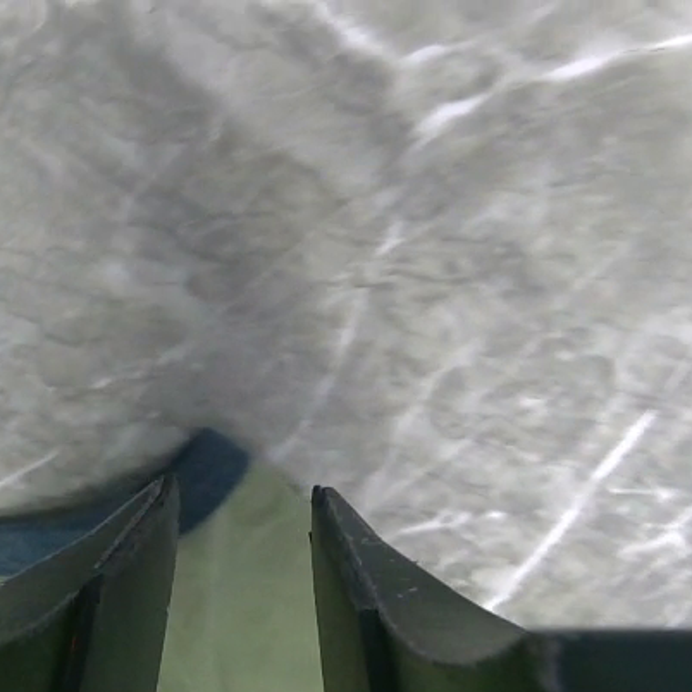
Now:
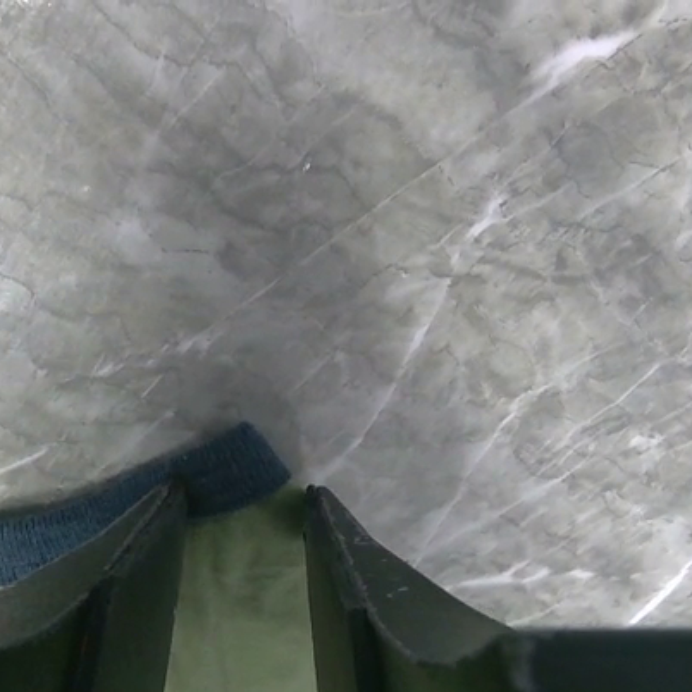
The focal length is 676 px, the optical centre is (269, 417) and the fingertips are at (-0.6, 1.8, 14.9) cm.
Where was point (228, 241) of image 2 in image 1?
[192, 274]
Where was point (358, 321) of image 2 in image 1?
[299, 327]
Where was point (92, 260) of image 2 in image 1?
[87, 298]
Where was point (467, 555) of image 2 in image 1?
[402, 507]
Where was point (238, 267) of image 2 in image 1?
[202, 293]
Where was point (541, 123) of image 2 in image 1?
[424, 165]
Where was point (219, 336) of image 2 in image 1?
[191, 348]
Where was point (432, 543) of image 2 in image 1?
[374, 500]
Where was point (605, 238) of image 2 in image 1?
[482, 247]
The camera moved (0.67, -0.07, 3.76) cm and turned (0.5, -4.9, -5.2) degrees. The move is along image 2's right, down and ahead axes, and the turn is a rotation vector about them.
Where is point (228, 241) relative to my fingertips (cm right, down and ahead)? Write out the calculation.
In image 1: (192, 274)
Lens distortion: small
With the camera's turn undone = (192, 274) rotated by (-0.5, 4.9, 5.2) degrees = (263, 277)
Shift in y = 277 - 241 = 36 px
Pixels from centre = 277 - 417 = -140 px
Depth = (focal length * move down - pixels from centre * move ahead) / shift = (676 * (-0.07) - (-140) * 3.76) / 36 = (-47.32 - (-526.4)) / 36 = 479.08 / 36 = 13.3 cm
Right of the camera = (x - centre x) * depth / focal length = (228 - 269) * 13.3 / 676 = -0.8 cm
Down from the camera = (y - centre y) * depth / focal length = (241 - 417) * 13.3 / 676 = -3.5 cm
Offset = (right, down, depth) - fingertips = (-0.8, -3.5, 13.3) - (-0.6, 1.8, 14.9) = (-0.2, -5.3, -1.6) cm
Is that point where the fingertips would close? no
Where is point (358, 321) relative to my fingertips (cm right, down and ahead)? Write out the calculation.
In image 1: (299, 327)
Lens distortion: small
With the camera's turn undone = (299, 327) rotated by (-0.5, 4.9, 5.2) degrees = (365, 338)
Shift in y = 338 - 321 = 17 px
Pixels from centre = 338 - 417 = -79 px
Depth = (focal length * move down - pixels from centre * move ahead) / shift = (676 * (-0.07) - (-79) * 3.76) / 17 = (-47.32 - (-297.04)) / 17 = 249.72 / 17 = 14.7 cm
Right of the camera = (x - centre x) * depth / focal length = (358 - 269) * 14.7 / 676 = 1.9 cm
Down from the camera = (y - centre y) * depth / focal length = (321 - 417) * 14.7 / 676 = -2.1 cm
Offset = (right, down, depth) - fingertips = (1.9, -2.1, 14.7) - (-0.6, 1.8, 14.9) = (2.5, -3.9, -0.2) cm
Is that point where the fingertips would close? no
